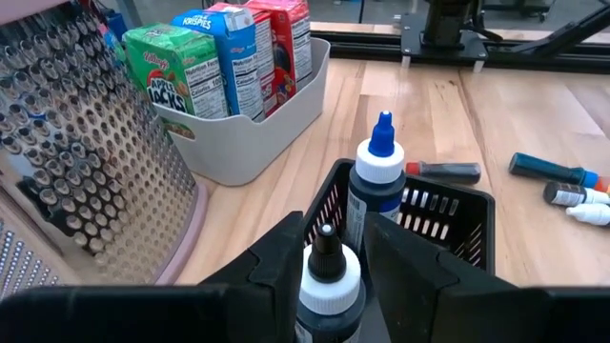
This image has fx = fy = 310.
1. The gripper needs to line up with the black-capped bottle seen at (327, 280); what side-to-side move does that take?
left: 0.2 cm
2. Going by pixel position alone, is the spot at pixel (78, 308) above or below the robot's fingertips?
below
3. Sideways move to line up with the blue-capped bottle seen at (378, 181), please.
right: 3.0 cm
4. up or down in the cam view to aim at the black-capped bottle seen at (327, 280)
down
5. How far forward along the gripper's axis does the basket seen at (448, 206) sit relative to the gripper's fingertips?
10.6 cm
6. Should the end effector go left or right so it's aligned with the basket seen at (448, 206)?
right
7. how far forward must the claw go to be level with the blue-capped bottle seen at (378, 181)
6.8 cm
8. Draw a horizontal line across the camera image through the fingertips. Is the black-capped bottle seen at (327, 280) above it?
no
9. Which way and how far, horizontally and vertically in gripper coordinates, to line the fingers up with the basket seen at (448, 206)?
right: 9.2 cm, then down: 4.2 cm
